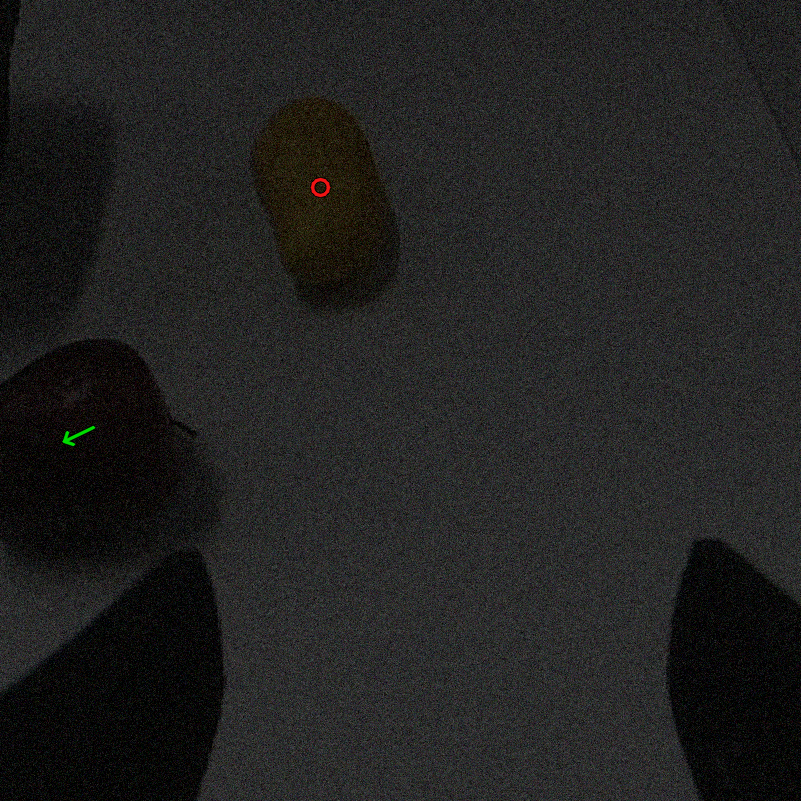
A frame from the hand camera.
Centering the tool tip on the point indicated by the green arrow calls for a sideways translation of 14 centimeters to the left.
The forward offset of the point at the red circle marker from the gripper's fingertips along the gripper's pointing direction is 38 centimeters.
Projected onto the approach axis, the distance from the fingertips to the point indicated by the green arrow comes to 22 centimeters.
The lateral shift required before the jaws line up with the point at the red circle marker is 6 centimeters to the left.
